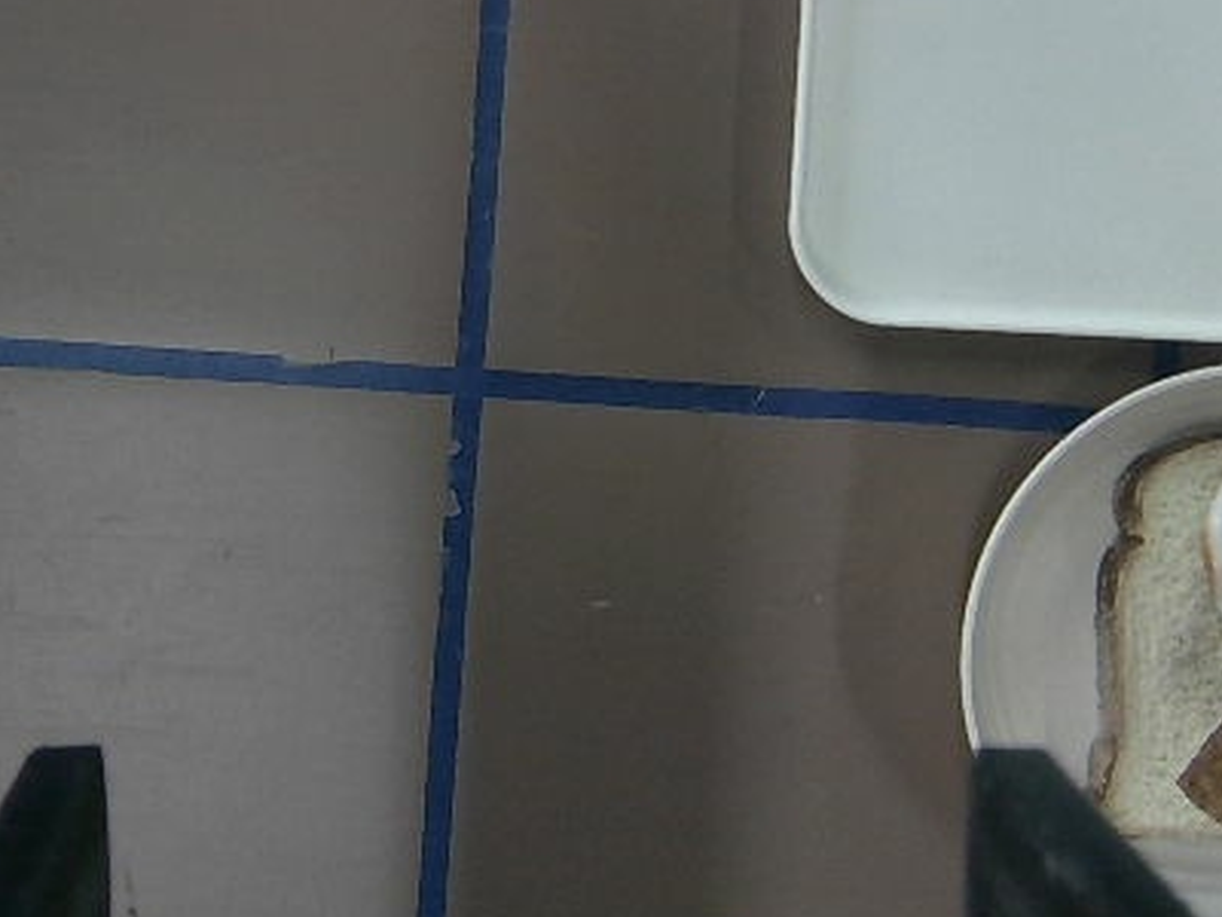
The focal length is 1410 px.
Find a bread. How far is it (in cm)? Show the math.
Position in the image: (1174, 673)
Opposite edges: (1165, 834), (1185, 443)
Size in the image = √((1185 − 1165)² + (834 − 443)²) = 392 px
Physical size ≈ 13.2 cm
Distance = focal length × physical size / size in the image = 1410 × 13.2 / 392 = 47.5 cm
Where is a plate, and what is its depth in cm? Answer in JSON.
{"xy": [1031, 603], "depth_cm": 48.4}
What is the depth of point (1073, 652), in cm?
48.6
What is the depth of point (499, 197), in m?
0.482
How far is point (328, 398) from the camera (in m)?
0.482
